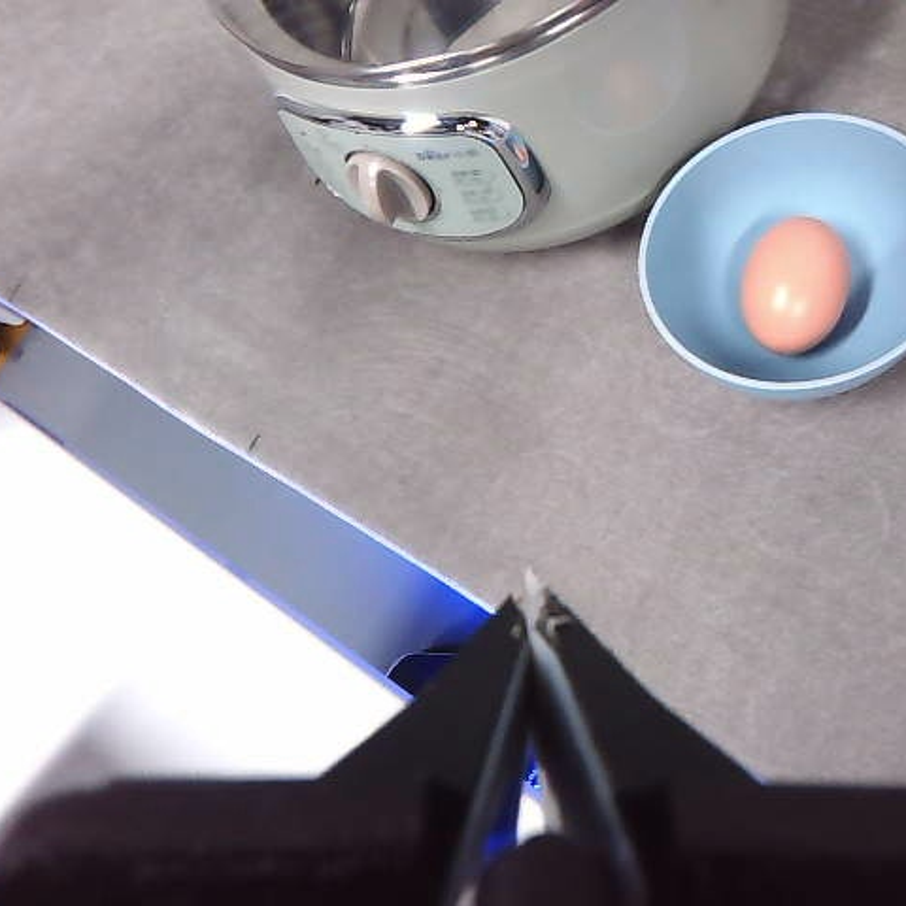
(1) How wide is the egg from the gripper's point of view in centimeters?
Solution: I'd estimate 4.3 cm.
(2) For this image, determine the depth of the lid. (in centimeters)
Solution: It's about 40.4 cm away.
